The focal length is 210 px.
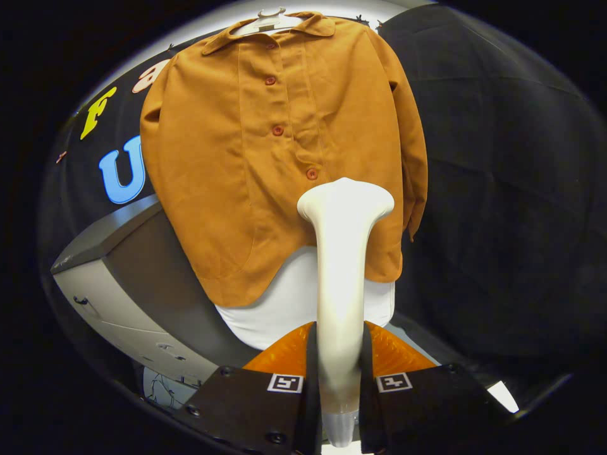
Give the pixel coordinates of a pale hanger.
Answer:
(266, 21)

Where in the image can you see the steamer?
(342, 265)

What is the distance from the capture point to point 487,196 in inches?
16.54

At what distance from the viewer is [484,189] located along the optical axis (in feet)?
1.41

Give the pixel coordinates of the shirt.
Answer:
(248,145)

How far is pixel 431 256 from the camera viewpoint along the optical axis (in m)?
0.70

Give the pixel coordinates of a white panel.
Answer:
(286, 304)

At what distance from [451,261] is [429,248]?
12.3 cm

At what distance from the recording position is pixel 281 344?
0.351ft

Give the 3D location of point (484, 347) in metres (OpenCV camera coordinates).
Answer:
(0.664, 0.540, 0.421)

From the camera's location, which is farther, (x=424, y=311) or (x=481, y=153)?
(x=424, y=311)

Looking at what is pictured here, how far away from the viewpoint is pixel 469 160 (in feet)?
1.48

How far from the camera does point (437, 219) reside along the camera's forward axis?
25.41 inches

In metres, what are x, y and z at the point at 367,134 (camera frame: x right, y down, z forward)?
(0.079, -0.144, 0.240)

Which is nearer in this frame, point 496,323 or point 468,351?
point 496,323

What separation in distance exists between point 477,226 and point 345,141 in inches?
21.61

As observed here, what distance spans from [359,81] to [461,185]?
0.53 meters

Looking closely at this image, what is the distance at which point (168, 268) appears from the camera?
0.26 m

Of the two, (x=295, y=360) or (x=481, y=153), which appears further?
(x=481, y=153)

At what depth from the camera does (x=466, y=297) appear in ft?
1.76

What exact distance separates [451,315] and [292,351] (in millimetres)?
853
